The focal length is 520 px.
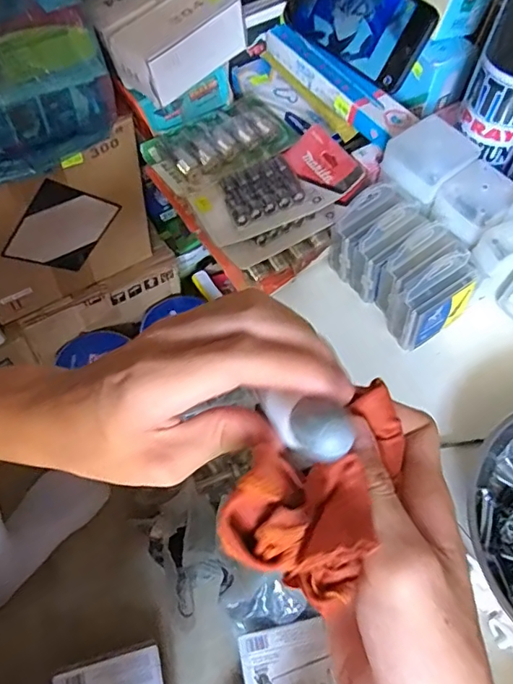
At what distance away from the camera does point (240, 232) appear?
1.484 feet

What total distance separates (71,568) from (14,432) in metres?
0.53

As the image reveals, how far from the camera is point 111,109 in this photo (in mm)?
489

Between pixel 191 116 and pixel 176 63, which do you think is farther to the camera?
pixel 191 116

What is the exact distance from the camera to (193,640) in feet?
2.12

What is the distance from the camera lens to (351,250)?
461 millimetres

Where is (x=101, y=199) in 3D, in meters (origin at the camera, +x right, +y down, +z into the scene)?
(-0.168, -0.153, 0.568)

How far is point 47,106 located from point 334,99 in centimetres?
26.7

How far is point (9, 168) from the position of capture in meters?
0.47

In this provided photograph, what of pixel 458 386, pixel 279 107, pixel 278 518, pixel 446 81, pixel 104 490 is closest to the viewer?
pixel 278 518

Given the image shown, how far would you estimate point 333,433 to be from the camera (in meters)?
0.18

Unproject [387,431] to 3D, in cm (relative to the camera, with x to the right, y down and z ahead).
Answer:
(5.6, 3.8, 21.8)

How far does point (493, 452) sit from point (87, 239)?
47.3cm

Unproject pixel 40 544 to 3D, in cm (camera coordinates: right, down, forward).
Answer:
(-27.1, 25.5, 64.3)

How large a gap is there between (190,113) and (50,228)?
0.19m

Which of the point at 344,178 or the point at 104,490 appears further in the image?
the point at 104,490

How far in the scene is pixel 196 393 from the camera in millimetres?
203

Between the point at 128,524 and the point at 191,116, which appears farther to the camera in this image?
the point at 128,524

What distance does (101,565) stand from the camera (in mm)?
692

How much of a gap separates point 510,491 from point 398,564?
0.889 ft

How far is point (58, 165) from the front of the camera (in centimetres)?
49.9

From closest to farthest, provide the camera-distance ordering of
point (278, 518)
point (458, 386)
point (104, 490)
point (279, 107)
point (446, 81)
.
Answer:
point (278, 518)
point (458, 386)
point (446, 81)
point (279, 107)
point (104, 490)

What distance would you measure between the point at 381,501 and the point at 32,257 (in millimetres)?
498
